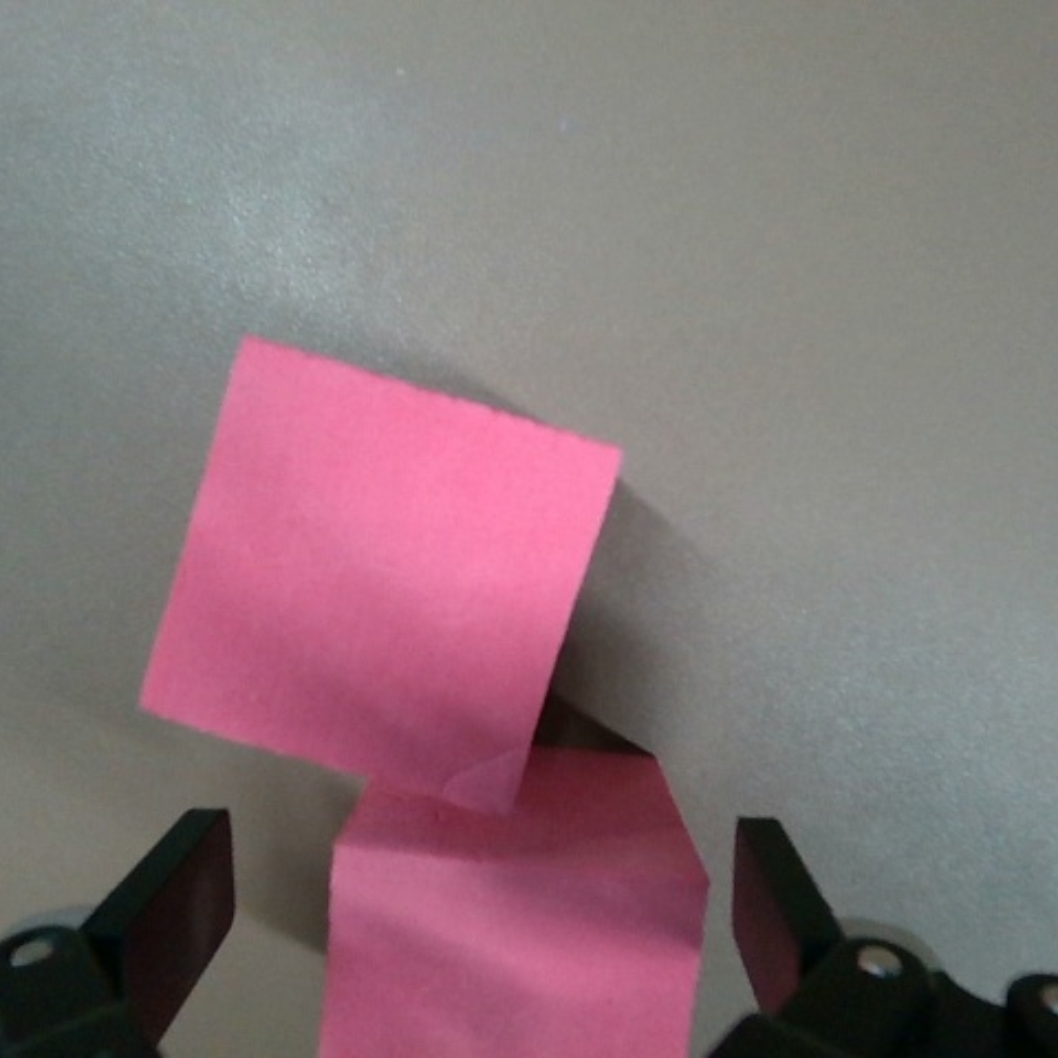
<question>From this photo, how wide is the pale pink block at (391,534)?
(1) 23 millimeters (2) 36 millimeters (3) 58 millimeters (4) 14 millimeters</question>
<answer>3</answer>
<question>What's the z-distance of the pale pink block at (391,534) from the camera?
(1) 24 millimeters (2) 127 millimeters (3) 73 millimeters (4) 42 millimeters</question>
<answer>2</answer>
